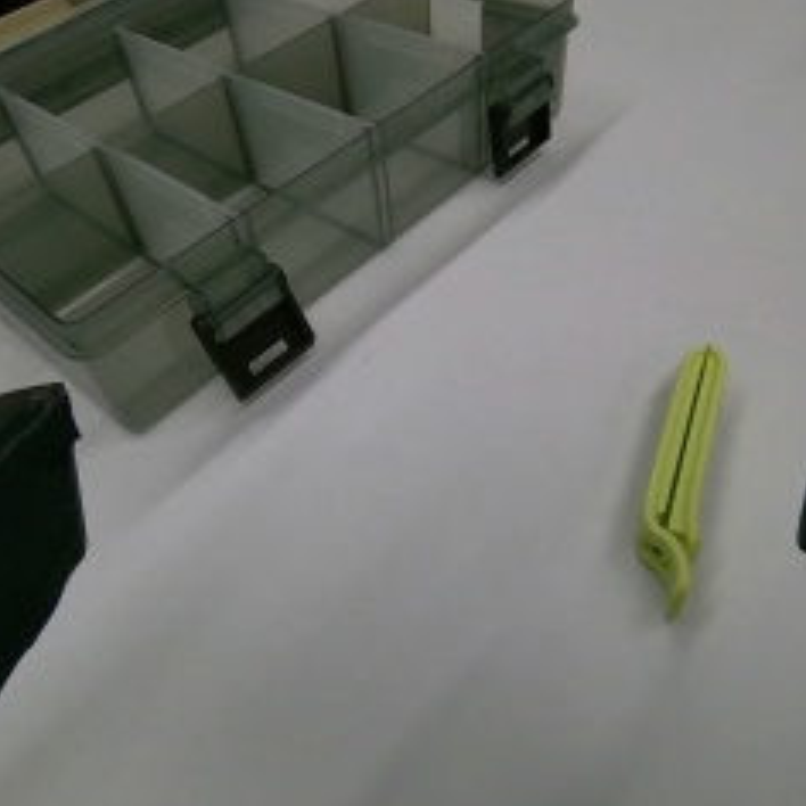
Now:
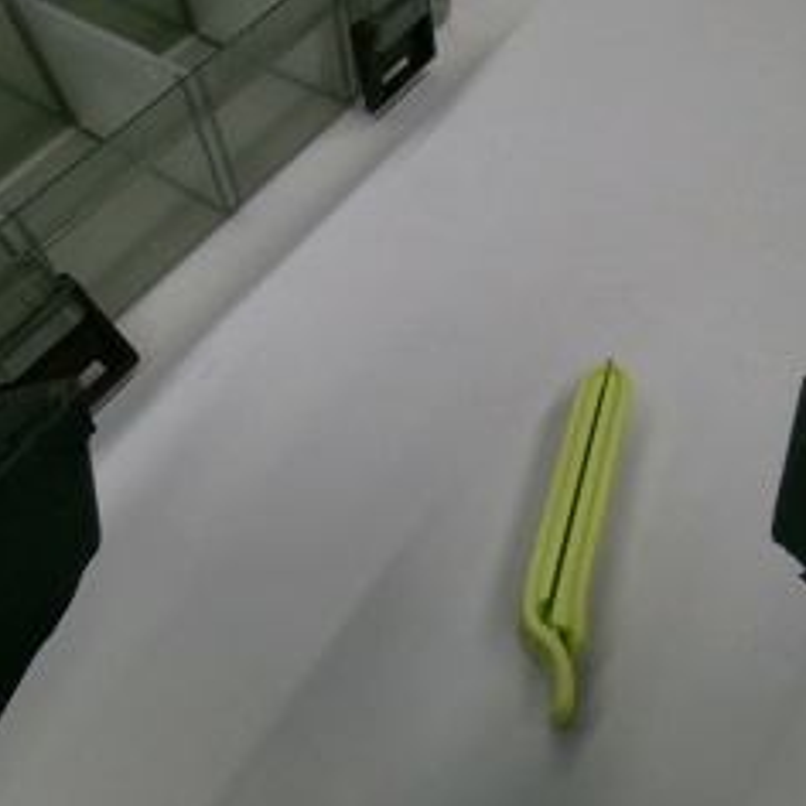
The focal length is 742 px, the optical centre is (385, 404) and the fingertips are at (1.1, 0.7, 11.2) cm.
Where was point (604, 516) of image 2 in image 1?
[709, 456]
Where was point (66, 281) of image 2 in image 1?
[274, 268]
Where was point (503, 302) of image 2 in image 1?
[613, 312]
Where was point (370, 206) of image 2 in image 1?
[497, 245]
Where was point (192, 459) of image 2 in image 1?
[357, 417]
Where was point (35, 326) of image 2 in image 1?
[248, 299]
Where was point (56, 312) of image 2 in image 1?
[264, 291]
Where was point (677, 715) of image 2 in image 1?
[780, 618]
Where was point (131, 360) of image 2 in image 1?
[309, 341]
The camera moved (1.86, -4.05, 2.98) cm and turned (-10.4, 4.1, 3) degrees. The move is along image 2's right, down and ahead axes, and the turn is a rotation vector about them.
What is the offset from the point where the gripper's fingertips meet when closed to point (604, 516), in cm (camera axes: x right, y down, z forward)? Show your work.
Same point in image 1: (709, 456)
Lens distortion: small
With the camera's turn undone = (709, 456) rotated by (10.4, -4.1, -3) degrees = (648, 306)
Disparity in y = 306 − 516 = -210 px
Pixels from centre = 306 − 404 = -98 px
Depth = (focal length × move down − pixels from centre × move ahead) / disparity = (742 × (-4.05) − (-98) × 2.98) / (-210) = (-3005.1 − (-292.04)) / (-210) = -2713.06 / (-210) = 12.9 cm
Right of the camera = (x − centre x) × depth / focal length = (604 − 385) × 12.9 / 742 = 3.8 cm
Down from the camera = (y − centre y) × depth / focal length = (516 − 404) × 12.9 / 742 = 1.9 cm
From the fingertips = (right, down, depth) − fingertips = (3.8, 1.9, 12.9) − (1.1, 0.7, 11.2) = (2.7, 1.2, 1.7) cm
Between the fingers? maybe
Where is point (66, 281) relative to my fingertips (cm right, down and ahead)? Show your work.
Same point in image 1: (274, 268)
Lens distortion: small
With the camera's turn undone = (274, 268) rotated by (10.4, -4.1, -3) degrees = (201, 127)
Disparity in y = 127 − 281 = -154 px
Pixels from centre = 127 − 404 = -277 px
Depth = (focal length × move down − pixels from centre × move ahead) / disparity = (742 × (-4.05) − (-277) × 2.98) / (-154) = (-3005.1 − (-825.46)) / (-154) = -2179.64 / (-154) = 14.2 cm
Right of the camera = (x − centre x) × depth / focal length = (66 − 385) × 14.2 / 742 = -6.1 cm
Down from the camera = (y − centre y) × depth / focal length = (281 − 404) × 14.2 / 742 = -2.4 cm
From the fingertips = (right, down, depth) − fingertips = (-6.1, -2.4, 14.2) − (1.1, 0.7, 11.2) = (-7.2, -3.1, 3.0) cm
Between the fingers? no
